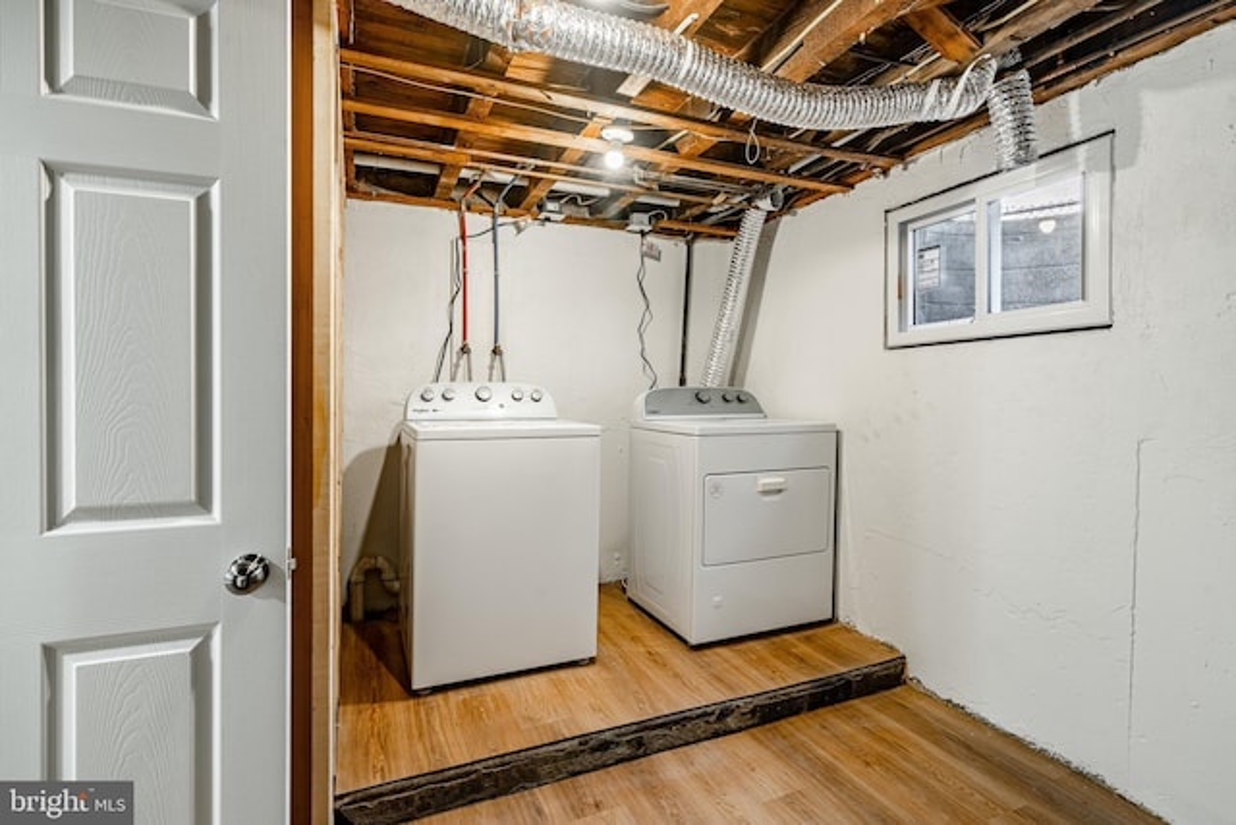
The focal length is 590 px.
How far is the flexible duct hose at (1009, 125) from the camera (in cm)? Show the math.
Opposite edges: (1005, 74), (1019, 166)
Actual size ≈ 27.3 cm
Size in the image = sqrt((1019 - 1005)^2 + (166 - 74)^2) = 93 px
Distance = focal length * actual size / size in the image = 590 * 27.3 / 93 = 173.2 cm
